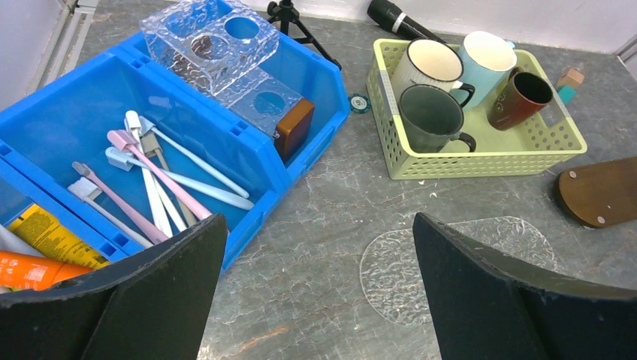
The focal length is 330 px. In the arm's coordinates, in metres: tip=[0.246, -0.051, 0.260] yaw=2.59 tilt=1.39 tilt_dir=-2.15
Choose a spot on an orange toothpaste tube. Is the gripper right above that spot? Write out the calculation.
Orange toothpaste tube: at (29, 271)
Where the gripper would land: (280, 304)
Error right in the picture ≈ -0.221 m
Error up in the picture ≈ 0.011 m
Picture right, in the arm's axes = (cos(yaw), sin(yaw)) = (cos(2.59), sin(2.59)) = (-0.852, 0.524)
Picture up, in the arm's axes = (-sin(yaw), cos(yaw)) = (-0.524, -0.852)
Move = error right × picture right + error up × picture up = -0.221 × (-0.852, 0.524) + 0.011 × (-0.524, -0.852) = (0.183, -0.125) m
New position = tip + move = (0.246, -0.051) + (0.183, -0.125) = (0.429, -0.176) m
Length of the move = √(0.183² + (-0.125)²) = 0.222 m
Lined up (within 0.02 m)? 0.222 ≥ 0.02, so no
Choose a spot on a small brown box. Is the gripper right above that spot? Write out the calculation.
Small brown box: at (293, 127)
Where the gripper would land: (280, 304)
Error right in the picture ≈ -0.002 m
Error up in the picture ≈ 0.188 m
Picture right, in the arm's axes = (cos(yaw), sin(yaw)) = (cos(2.59), sin(2.59)) = (-0.852, 0.524)
Picture up, in the arm's axes = (-sin(yaw), cos(yaw)) = (-0.524, -0.852)
Move = error right × picture right + error up × picture up = -0.002 × (-0.852, 0.524) + 0.188 × (-0.524, -0.852) = (-0.097, -0.161) m
New position = tip + move = (0.246, -0.051) + (-0.097, -0.161) = (0.149, -0.212) m
Length of the move = √((-0.097)² + (-0.161)²) = 0.188 m
Lined up (within 0.02 m)? 0.188 ≥ 0.02, so no
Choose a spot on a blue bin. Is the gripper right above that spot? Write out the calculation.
Blue bin: at (14, 202)
Where the gripper would land: (280, 304)
Error right in the picture ≈ -0.287 m
Error up in the picture ≈ 0.090 m
Picture right, in the arm's axes = (cos(yaw), sin(yaw)) = (cos(2.59), sin(2.59)) = (-0.852, 0.524)
Picture up, in the arm's axes = (-sin(yaw), cos(yaw)) = (-0.524, -0.852)
Move = error right × picture right + error up × picture up = -0.287 × (-0.852, 0.524) + 0.090 × (-0.524, -0.852) = (0.197, -0.227) m
New position = tip + move = (0.246, -0.051) + (0.197, -0.227) = (0.443, -0.278) m
Length of the move = √(0.197² + (-0.227)²) = 0.301 m
Lined up (within 0.02 m)? 0.301 ≥ 0.02, so no
